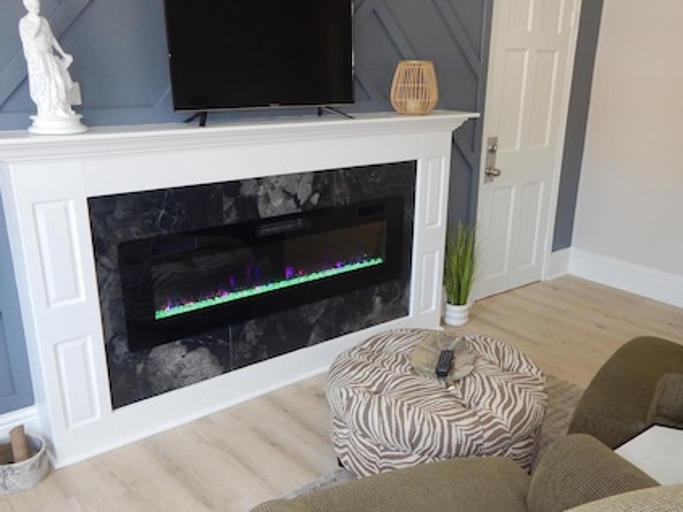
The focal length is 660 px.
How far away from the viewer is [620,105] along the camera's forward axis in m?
4.46

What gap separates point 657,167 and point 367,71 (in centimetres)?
219

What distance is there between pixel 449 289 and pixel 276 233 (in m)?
1.31

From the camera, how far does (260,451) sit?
8.70 feet

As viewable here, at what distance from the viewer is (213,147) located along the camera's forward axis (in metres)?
2.69

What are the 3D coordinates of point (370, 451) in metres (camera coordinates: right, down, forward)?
(0.10, 0.67, 2.22)

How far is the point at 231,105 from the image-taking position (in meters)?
2.76

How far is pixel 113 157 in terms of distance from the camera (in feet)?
7.99

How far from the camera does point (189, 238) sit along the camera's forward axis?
2754 mm

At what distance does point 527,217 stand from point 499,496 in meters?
3.15

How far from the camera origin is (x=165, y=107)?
108 inches

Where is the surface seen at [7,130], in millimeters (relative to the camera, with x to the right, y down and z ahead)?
(-1151, -430, 2405)

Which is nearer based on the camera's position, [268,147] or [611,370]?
[611,370]

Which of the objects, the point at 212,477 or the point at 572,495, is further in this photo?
the point at 212,477

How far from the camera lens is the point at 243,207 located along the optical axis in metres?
2.87

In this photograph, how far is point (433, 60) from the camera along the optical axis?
11.9 feet

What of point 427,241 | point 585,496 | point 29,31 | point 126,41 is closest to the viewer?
point 585,496

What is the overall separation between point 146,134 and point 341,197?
106 cm

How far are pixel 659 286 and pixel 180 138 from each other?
340 cm

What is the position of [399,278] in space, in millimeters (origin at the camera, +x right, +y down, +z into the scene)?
(318, 125, 3590)

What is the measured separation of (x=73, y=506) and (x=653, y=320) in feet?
11.3

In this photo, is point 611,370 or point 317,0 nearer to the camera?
point 611,370

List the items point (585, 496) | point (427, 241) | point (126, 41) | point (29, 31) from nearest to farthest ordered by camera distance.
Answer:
1. point (585, 496)
2. point (29, 31)
3. point (126, 41)
4. point (427, 241)
